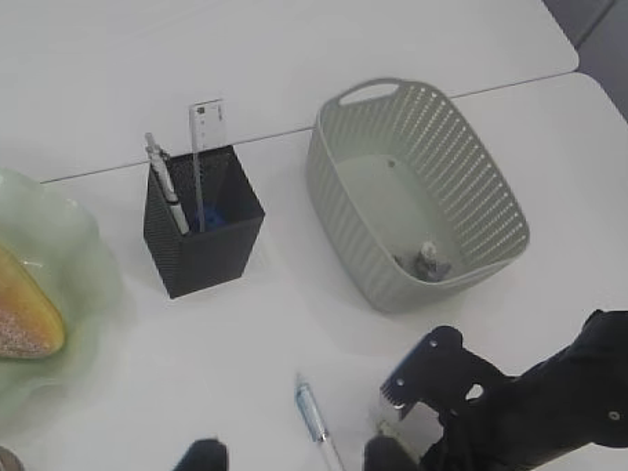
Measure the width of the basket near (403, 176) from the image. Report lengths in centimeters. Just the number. 17.8
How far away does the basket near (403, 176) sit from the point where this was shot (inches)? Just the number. 29.4
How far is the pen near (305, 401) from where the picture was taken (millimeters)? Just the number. 596
